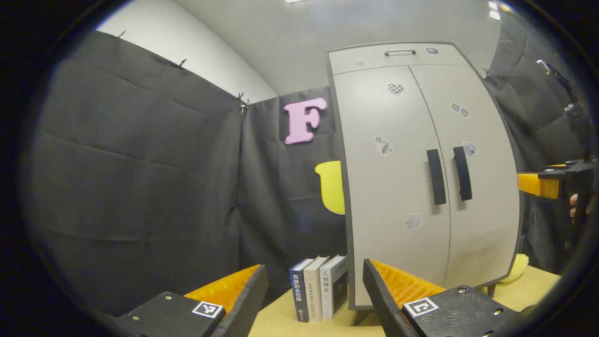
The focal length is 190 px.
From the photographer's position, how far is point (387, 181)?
47.7cm

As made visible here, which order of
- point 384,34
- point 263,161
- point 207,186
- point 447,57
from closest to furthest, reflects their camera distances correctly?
point 447,57 < point 207,186 < point 263,161 < point 384,34

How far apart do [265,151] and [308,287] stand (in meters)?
1.08

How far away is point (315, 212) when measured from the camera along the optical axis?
119.1cm

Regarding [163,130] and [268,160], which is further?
[268,160]

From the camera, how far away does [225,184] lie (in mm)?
1209

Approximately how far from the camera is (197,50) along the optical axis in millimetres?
1372

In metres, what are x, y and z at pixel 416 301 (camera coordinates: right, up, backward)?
(0.062, -0.081, -0.063)

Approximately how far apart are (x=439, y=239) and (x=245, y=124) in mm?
1490

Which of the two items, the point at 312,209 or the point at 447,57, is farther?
the point at 312,209

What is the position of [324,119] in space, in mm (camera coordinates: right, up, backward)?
(180, 403, -1330)

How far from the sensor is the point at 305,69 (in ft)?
8.74

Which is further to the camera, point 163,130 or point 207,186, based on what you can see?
point 207,186

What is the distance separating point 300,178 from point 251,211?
43.4cm

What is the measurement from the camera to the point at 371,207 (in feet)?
1.59

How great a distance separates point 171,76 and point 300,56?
2139mm

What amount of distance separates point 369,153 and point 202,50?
2075 mm

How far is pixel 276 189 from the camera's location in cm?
130.8

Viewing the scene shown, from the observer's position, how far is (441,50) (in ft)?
1.41

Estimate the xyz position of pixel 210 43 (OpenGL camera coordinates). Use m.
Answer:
(-1.058, 1.627, -1.555)

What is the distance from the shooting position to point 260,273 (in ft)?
0.44

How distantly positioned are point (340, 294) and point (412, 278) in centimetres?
76.2

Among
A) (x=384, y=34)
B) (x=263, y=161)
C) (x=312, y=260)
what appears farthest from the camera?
(x=384, y=34)
